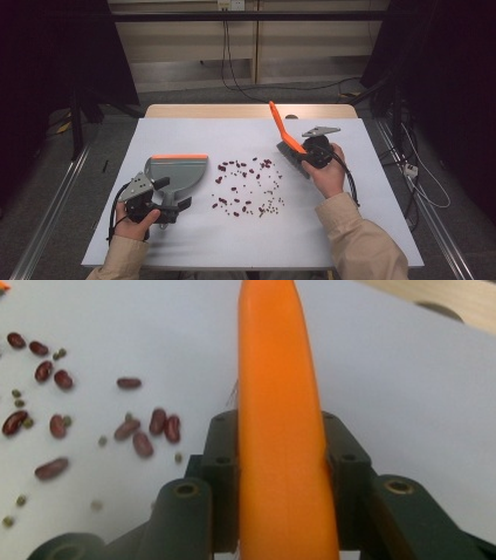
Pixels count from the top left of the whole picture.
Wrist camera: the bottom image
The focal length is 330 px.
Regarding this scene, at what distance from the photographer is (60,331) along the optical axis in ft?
0.743

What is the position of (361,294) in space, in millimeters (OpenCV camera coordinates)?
(88, -98, 255)

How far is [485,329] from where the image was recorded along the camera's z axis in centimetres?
26.5

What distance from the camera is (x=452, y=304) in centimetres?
28.0

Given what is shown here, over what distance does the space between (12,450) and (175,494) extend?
0.506 ft

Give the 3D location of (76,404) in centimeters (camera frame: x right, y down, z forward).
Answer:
(-10.3, -0.9, 19.3)

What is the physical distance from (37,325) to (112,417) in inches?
4.17

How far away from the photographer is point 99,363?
0.692ft

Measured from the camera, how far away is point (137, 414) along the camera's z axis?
0.190 m

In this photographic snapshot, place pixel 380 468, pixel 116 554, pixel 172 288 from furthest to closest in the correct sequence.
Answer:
pixel 172 288 > pixel 380 468 > pixel 116 554

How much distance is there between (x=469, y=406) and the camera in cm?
19.9

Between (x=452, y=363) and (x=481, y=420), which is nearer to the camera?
(x=481, y=420)

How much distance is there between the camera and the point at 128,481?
0.168 metres

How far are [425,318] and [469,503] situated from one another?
0.461 feet

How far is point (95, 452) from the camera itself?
0.176 meters

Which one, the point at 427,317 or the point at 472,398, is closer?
the point at 472,398

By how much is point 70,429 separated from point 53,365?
5.6 centimetres

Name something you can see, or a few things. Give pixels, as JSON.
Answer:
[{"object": "brush handle", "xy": [285, 425]}]
